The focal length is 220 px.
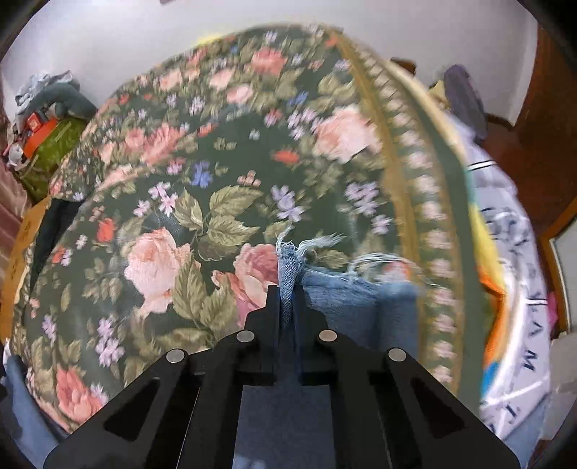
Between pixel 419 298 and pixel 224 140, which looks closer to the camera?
pixel 419 298

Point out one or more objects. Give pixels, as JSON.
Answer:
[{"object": "white printed blanket", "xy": [516, 289]}]

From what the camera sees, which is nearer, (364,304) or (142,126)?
(364,304)

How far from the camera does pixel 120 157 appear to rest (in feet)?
0.99

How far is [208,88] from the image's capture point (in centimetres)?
25.0

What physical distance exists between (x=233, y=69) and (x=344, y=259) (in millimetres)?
299

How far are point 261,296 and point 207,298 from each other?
35 mm

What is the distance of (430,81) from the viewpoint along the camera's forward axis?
2.805 feet

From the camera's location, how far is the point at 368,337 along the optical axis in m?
0.12

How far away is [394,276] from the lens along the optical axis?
13.6cm

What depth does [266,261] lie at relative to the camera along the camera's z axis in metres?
0.14

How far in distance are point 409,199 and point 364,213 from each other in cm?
3.6

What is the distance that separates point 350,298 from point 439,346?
7.9cm

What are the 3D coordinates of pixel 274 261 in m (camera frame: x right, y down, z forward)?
(-0.005, 0.014, 0.143)

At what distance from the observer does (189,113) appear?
23.9 centimetres

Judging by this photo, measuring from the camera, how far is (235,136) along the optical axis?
7.44 inches

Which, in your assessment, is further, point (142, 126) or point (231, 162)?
point (142, 126)

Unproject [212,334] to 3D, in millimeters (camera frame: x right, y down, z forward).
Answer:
(-44, 61, 128)
